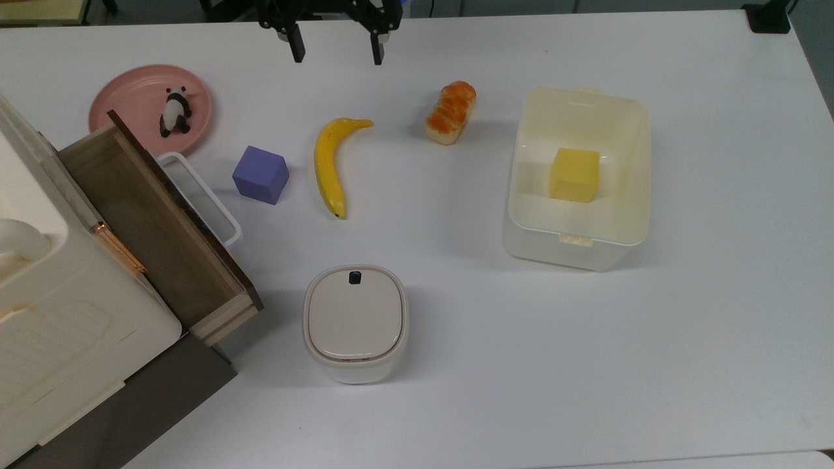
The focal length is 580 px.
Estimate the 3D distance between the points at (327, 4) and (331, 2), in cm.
1.5
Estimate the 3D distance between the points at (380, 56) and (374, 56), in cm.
0.7
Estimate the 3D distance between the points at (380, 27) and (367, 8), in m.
0.024
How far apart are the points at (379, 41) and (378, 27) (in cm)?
1.8
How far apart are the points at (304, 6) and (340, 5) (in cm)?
3.8
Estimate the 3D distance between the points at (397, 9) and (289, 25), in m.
0.116
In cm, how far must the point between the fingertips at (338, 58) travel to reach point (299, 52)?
4.4
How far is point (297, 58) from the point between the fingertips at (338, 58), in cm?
4.5
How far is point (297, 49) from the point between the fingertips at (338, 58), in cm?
4.6
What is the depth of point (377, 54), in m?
0.628
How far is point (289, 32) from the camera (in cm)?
62.8
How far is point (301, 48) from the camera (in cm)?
65.5
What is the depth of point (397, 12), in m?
0.605
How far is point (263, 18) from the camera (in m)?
0.613
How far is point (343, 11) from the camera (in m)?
0.585
